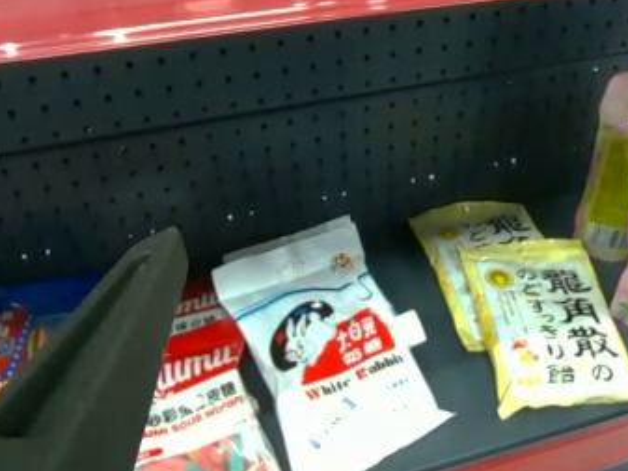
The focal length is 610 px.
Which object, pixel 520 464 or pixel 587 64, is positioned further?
pixel 587 64

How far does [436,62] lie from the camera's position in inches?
22.77

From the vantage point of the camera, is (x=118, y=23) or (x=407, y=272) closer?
(x=118, y=23)

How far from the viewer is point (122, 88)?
534 mm

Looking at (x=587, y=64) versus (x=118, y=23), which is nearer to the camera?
(x=118, y=23)

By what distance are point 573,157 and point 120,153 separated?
480 mm

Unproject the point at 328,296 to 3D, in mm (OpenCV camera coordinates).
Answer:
(15, 56, 550)

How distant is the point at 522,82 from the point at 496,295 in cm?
22.0

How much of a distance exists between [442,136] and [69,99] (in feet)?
1.13

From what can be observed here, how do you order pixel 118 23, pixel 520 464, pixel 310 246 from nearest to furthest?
pixel 118 23, pixel 520 464, pixel 310 246

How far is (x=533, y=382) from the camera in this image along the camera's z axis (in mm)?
498

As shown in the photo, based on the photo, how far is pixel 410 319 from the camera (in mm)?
547

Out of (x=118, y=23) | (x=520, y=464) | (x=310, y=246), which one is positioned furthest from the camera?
(x=310, y=246)

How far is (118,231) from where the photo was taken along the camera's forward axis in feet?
2.00

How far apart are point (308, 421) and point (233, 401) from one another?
61 millimetres

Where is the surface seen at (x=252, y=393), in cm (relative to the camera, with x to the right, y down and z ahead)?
(-5.2, 13.7, 52.6)

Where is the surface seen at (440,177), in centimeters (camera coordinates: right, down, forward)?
(13.9, -6.2, 65.8)

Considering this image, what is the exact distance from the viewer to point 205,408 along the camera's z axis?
19.14 inches

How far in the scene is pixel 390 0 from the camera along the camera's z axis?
0.19 m

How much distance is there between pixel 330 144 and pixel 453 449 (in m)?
0.31

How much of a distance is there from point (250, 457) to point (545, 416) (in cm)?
24.7

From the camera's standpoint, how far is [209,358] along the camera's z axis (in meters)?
0.51

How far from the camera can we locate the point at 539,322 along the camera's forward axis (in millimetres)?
537
